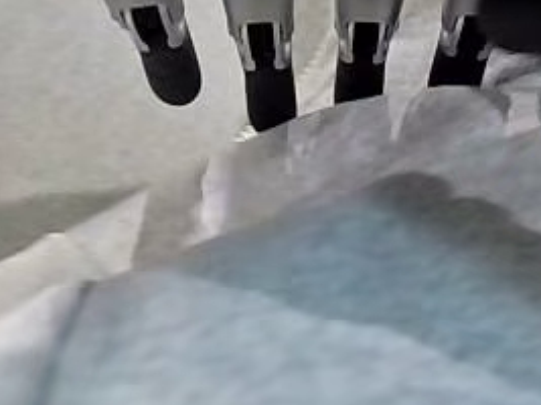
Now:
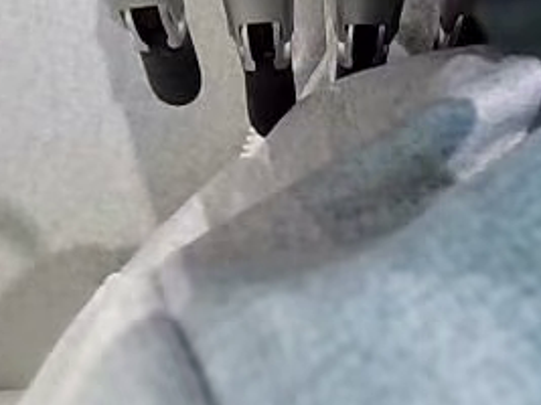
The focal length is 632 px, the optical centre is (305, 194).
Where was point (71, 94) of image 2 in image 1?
[95, 65]
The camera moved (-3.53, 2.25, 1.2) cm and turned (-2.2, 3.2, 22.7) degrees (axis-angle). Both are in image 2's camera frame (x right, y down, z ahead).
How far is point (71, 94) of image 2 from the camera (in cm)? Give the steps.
Same point in image 1: (95, 65)
Lens distortion: small
Corrected for the turn = (95, 65) rotated by (2.2, -3.2, -22.7) degrees = (15, 138)
Parallax in x = 15 - 71 = -56 px
Pixels from centre = 15 - 305 = -290 px
Depth = (focal length * move right - pixels from centre * move ahead) / parallax = (632 * (-3.53) - (-290) * 1.2) / (-56) = (-2230.96 - (-348)) / (-56) = -1882.96 / (-56) = 33.6 cm
